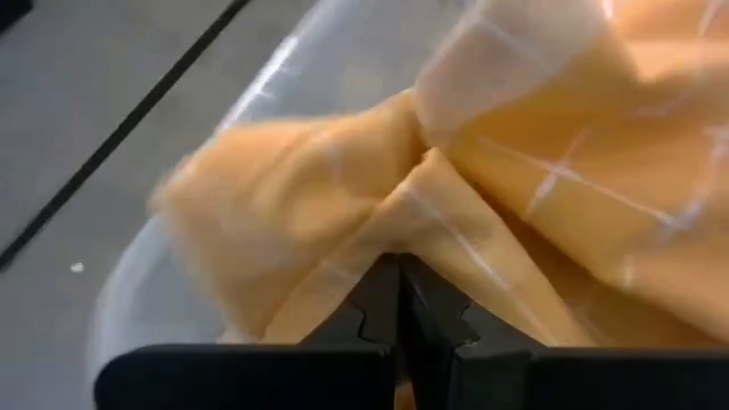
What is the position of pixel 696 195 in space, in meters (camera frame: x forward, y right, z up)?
(0.095, 0.086, 0.003)

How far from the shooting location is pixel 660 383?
0.036m

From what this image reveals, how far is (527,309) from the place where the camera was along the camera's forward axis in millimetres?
93

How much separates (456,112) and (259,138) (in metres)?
0.064

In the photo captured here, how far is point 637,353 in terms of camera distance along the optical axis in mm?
35

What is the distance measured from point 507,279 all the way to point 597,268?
1.14 inches

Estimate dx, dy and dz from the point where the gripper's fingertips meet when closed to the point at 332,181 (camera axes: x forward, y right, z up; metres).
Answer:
(0.003, -0.021, 0.027)

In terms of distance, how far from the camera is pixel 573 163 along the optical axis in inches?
4.22

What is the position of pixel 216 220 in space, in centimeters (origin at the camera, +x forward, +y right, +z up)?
(11.5, -4.7, -0.4)

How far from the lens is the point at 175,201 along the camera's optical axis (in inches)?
4.65

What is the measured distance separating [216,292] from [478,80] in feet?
0.330

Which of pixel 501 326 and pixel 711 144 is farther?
pixel 711 144

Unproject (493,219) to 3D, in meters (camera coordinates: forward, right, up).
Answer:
(0.102, 0.035, -0.003)

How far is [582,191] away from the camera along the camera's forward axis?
0.103 metres

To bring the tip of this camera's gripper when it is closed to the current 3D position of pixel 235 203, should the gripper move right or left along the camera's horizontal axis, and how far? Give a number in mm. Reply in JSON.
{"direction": "left", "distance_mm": 51}

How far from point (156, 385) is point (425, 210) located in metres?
0.077

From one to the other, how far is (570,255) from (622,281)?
1.4cm

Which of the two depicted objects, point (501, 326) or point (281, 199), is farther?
point (281, 199)

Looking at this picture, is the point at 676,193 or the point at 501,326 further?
the point at 676,193

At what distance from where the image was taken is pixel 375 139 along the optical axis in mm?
115

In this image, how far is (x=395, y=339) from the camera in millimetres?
64

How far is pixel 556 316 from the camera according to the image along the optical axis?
0.096m

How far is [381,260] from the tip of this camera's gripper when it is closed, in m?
0.013

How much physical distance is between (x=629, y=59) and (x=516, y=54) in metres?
0.031
